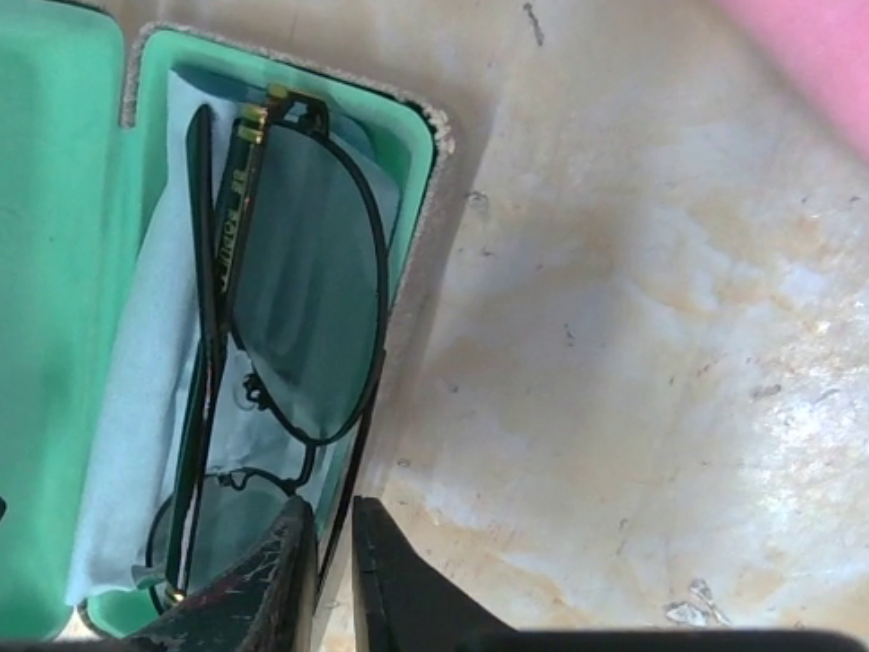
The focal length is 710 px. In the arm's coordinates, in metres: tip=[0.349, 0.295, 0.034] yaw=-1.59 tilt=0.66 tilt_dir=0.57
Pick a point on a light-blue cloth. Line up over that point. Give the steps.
Light-blue cloth: pixel (130, 444)
Spot straight below the gripper: (362, 481)
Error right in the image ≈ -0.047 m
Error up in the image ≈ 0.009 m
Image right, in the arm's axes = (cos(yaw), sin(yaw)) = (cos(-1.59), sin(-1.59)) = (-0.019, -1.000)
Image up, in the arm's axes = (-sin(yaw), cos(yaw)) = (1.000, -0.019)
Move = error right * image right + error up * image up = -0.047 * (-0.019, -1.000) + 0.009 * (1.000, -0.019) = (0.010, 0.047) m
Target = tip + move = (0.349, 0.295) + (0.010, 0.047) = (0.359, 0.342) m
Distance to move = sqrt(0.010^2 + 0.047^2) = 0.048 m
Lined up already (within 0.02 m)? 0.048 >= 0.02, so no
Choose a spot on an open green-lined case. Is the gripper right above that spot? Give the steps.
Open green-lined case: pixel (399, 139)
Spot straight below the gripper: (362, 481)
Error right in the image ≈ 0.012 m
Error up in the image ≈ 0.072 m
Image right, in the arm's axes = (cos(yaw), sin(yaw)) = (cos(-1.59), sin(-1.59)) = (-0.019, -1.000)
Image up, in the arm's axes = (-sin(yaw), cos(yaw)) = (1.000, -0.019)
Move = error right * image right + error up * image up = 0.012 * (-0.019, -1.000) + 0.072 * (1.000, -0.019) = (0.072, -0.013) m
Target = tip + move = (0.349, 0.295) + (0.072, -0.013) = (0.421, 0.282) m
Distance to move = sqrt(0.072^2 + (-0.013)^2) = 0.073 m
Lined up (within 0.02 m)? 0.073 >= 0.02, so no
